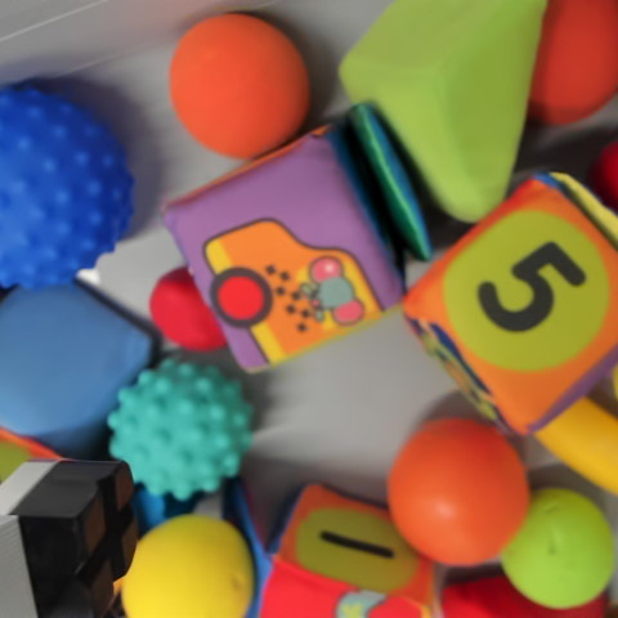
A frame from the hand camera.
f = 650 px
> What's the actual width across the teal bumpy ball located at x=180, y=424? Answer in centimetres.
6.5
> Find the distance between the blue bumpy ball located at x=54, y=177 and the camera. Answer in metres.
0.262
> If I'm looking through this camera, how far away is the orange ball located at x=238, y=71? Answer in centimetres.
26.7
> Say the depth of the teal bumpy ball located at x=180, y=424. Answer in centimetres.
30.7
